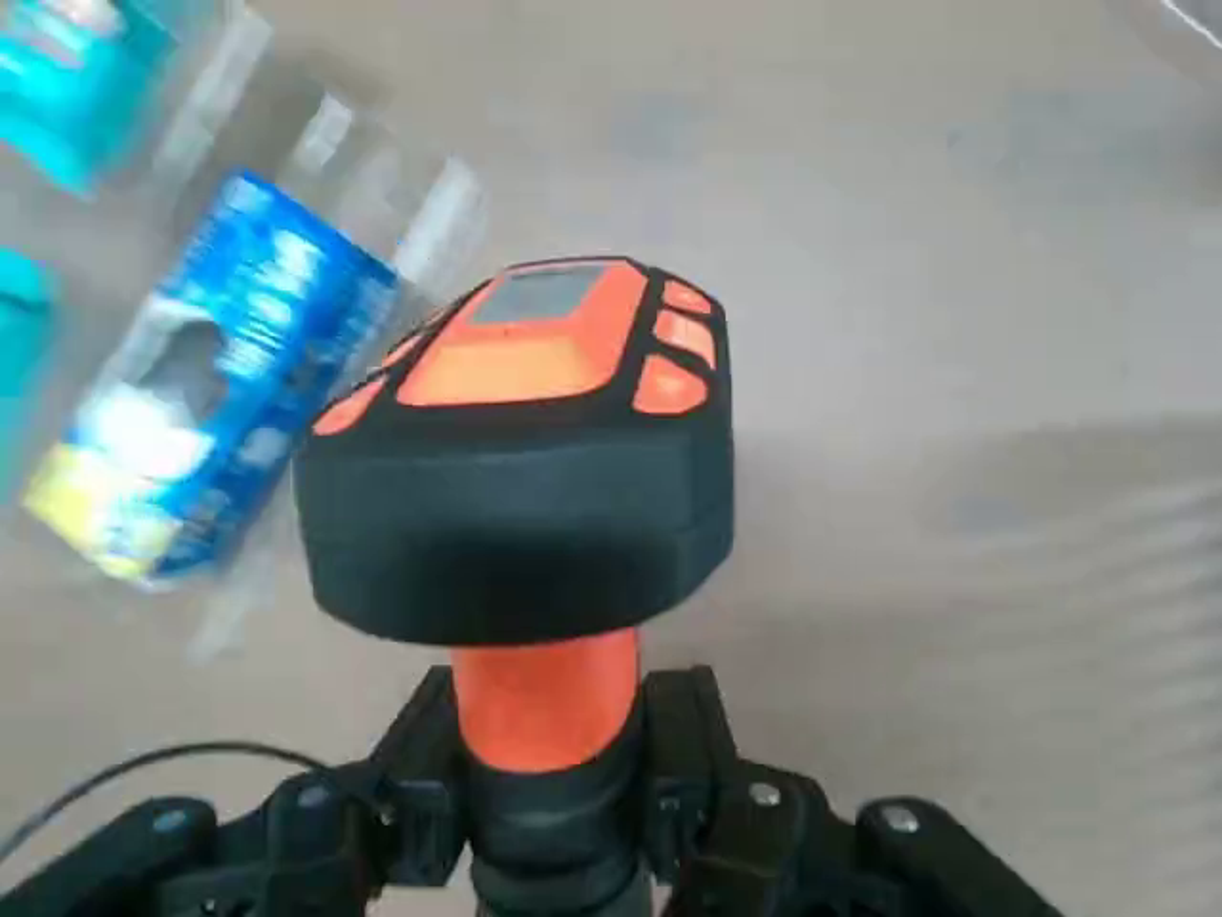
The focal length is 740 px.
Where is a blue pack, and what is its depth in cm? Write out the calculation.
Position in the image: (273, 306)
Endpoints: (100, 565), (325, 224)
Size in the image = sqrt((325 - 100)**2 + (565 - 224)**2) = 409 px
Actual size ~ 17.7 cm
Depth = focal length * actual size / size in the image = 740 * 17.7 / 409 = 32.0 cm
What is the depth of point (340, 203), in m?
0.394
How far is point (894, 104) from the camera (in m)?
0.367
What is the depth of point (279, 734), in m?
0.400
